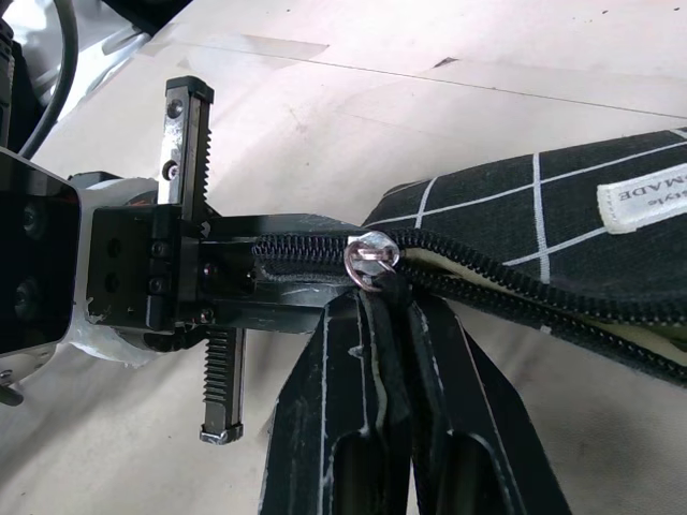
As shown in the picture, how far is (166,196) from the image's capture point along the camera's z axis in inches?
4.97

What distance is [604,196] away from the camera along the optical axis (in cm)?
9.3

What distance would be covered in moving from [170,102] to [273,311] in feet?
0.24

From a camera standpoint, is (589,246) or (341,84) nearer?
(589,246)

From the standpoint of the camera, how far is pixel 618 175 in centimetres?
9.8

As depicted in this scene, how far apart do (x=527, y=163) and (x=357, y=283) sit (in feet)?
0.20

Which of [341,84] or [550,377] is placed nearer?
[550,377]

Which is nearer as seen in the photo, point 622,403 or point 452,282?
point 452,282

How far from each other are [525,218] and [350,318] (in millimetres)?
48

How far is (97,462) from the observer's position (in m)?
0.20

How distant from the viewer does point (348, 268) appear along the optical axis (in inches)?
3.37

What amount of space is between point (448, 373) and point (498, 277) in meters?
0.03

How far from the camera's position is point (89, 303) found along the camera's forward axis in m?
0.13

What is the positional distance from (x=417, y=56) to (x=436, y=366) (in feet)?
0.80

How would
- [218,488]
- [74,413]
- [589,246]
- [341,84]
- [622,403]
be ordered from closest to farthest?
[589,246] < [622,403] < [218,488] < [74,413] < [341,84]

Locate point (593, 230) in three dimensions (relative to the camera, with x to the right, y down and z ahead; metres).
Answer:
(0.052, -0.006, 0.086)

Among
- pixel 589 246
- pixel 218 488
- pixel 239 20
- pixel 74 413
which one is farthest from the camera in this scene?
pixel 239 20

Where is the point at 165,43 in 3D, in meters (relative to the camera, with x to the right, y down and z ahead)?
(-0.197, -0.245, 0.477)

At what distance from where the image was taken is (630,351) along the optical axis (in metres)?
0.07

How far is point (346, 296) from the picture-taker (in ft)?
0.28

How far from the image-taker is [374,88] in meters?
0.26

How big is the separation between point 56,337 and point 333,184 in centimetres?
14.4

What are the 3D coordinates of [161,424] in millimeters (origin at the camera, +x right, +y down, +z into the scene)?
(-81, 76, 191)
